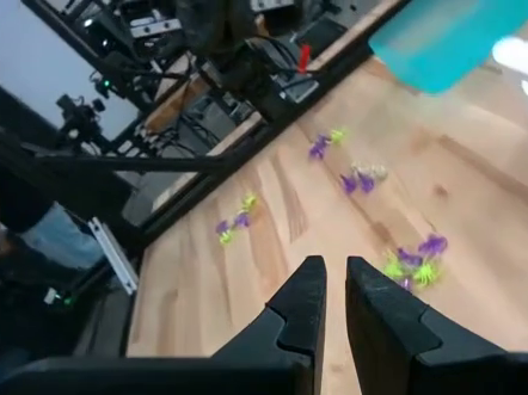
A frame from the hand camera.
**Question:** Before grasping the small purple trinket at (433, 246), should you move the gripper right?
(A) No
(B) Yes
**Answer:** (B)

**Question:** How far is it, along the gripper's heading, from the fingertips to the small purple trinket at (433, 246)?
(A) 0.095 metres
(B) 0.200 metres
(C) 0.021 metres
(D) 0.045 metres
**Answer:** (B)

